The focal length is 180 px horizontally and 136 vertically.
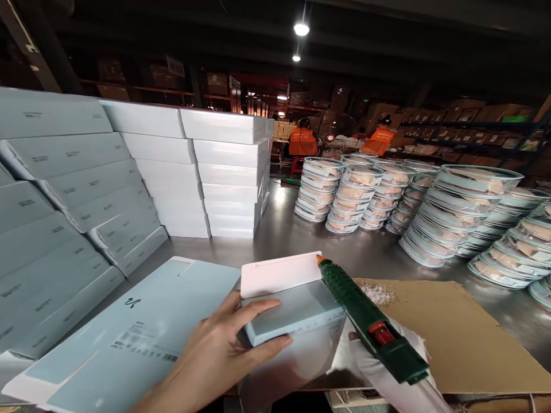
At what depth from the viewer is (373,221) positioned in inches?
27.73

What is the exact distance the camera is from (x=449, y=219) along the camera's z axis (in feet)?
1.444

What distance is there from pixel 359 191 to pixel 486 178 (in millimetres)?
292

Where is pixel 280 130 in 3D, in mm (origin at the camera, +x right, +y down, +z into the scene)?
(113, -2082, 3788)

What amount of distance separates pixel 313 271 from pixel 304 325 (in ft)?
0.314

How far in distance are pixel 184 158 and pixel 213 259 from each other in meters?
0.481

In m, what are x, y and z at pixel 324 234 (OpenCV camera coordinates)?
(0.214, 0.159, 0.766)

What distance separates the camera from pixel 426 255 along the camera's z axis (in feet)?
1.741

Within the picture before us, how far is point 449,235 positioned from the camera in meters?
0.456

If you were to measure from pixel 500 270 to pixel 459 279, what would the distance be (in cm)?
13.6

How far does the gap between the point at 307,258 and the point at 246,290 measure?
0.346ft

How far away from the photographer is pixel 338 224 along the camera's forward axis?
0.675m

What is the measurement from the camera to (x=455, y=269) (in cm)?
57.9

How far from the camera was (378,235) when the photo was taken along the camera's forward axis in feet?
2.355

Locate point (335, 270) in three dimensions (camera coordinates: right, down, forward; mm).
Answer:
(84, 118, 244)

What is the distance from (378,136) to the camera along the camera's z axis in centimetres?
306.2

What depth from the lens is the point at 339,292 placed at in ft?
0.722

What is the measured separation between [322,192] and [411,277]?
1.566ft
